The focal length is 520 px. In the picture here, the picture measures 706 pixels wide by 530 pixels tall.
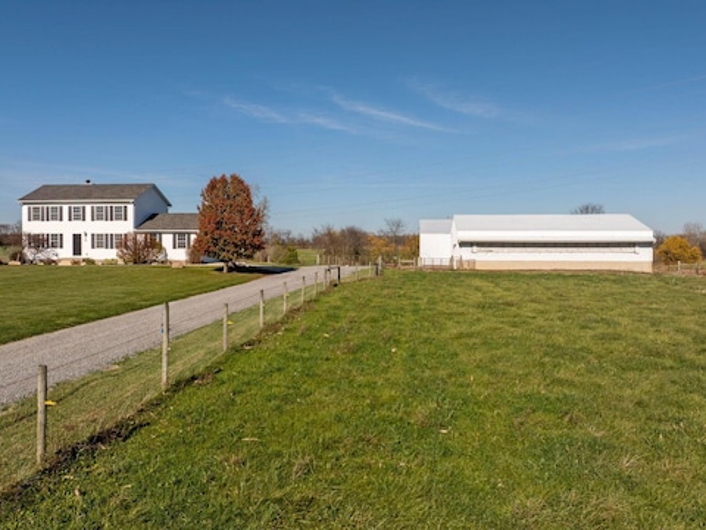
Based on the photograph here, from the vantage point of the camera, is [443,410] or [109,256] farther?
[109,256]

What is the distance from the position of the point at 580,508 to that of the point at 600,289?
25.3 metres

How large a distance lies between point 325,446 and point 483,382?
3.57 m

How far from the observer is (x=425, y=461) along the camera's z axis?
201 inches

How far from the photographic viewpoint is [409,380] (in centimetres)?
812

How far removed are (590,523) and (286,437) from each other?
9.81 ft

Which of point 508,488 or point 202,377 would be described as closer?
point 508,488

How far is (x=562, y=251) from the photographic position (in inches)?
1837

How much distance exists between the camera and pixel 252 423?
239 inches

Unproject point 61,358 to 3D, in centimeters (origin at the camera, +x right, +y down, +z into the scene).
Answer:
(-572, 183, 1007)

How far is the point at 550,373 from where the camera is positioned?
8834mm

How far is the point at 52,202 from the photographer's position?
4550 centimetres

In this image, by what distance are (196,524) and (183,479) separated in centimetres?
79

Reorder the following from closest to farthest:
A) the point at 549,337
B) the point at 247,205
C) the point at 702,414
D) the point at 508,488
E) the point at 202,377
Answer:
the point at 508,488 < the point at 702,414 < the point at 202,377 < the point at 549,337 < the point at 247,205

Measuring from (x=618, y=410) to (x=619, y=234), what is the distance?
142ft

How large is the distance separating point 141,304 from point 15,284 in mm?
11161

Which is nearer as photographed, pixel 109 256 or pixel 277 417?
pixel 277 417

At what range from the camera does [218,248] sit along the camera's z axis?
3641 centimetres

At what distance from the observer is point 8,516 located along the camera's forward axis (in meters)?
3.82

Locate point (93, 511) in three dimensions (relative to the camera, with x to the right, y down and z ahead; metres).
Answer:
(-1.99, 1.89, 3.95)

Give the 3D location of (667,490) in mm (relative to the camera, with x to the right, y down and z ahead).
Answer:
(2690, 1938, 4579)

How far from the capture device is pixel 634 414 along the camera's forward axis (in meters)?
6.68

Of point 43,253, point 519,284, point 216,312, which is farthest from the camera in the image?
point 43,253
